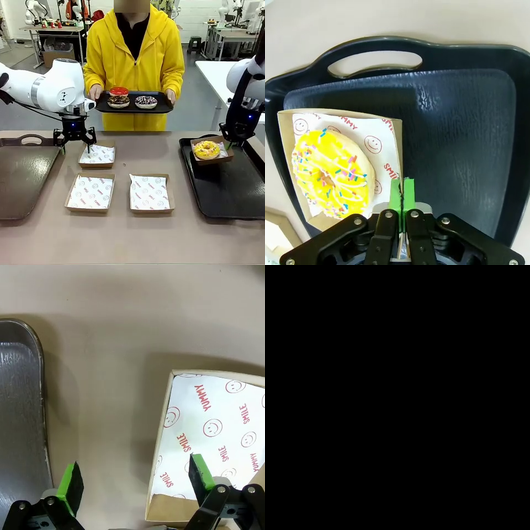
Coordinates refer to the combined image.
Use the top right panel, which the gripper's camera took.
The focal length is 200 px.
(1) Compute the depth of the point at <314, 162> in camera coordinates. [mm] Tell me briefly.
Solution: Looks like 158mm.
(2) Could you estimate how far the point at <383, 149> is from the camera (mm)? Tell me briefly.
Solution: Estimated at 153mm.
(3) Which is more close to camera, the point at <353, 230> or the point at <314, 117>? Tell me briefly.
Solution: The point at <353, 230>, by the look of it.
(4) What's the distance to the loaded cardboard box seen at <386, 124> from the camera position (mm)? Tell me briefly.
Solution: It's 148mm away.
(5) How far does the camera sit from the point at <291, 85> (mm)? Tell me briefly.
Solution: Around 190mm.
(6) Has the point at <465, 121> got more than 80mm of space between it and the camera? Reply YES or NO.
Solution: YES
(7) Is the point at <488, 233> less than 500mm out from the lens? Reply YES or NO.
Solution: YES
(8) For the log: distance between the point at <488, 233> and the loaded cardboard box seen at <386, 124> (mm)? Tell me briefly.
Solution: Roughly 201mm.
